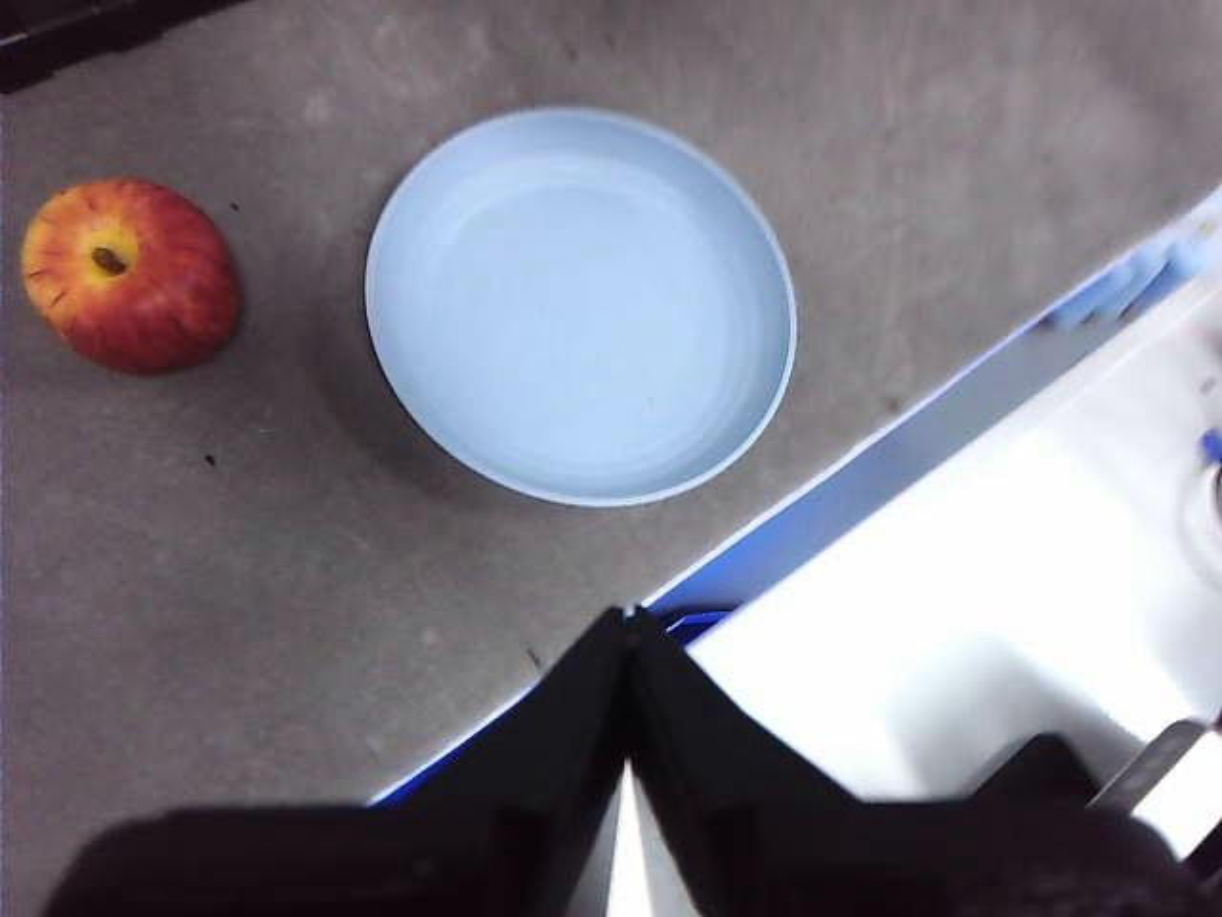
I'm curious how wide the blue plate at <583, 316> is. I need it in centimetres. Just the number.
19.6
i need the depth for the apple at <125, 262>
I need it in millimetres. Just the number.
320
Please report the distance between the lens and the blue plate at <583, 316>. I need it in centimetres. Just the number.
41.2
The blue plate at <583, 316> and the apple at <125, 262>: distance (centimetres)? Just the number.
18.8
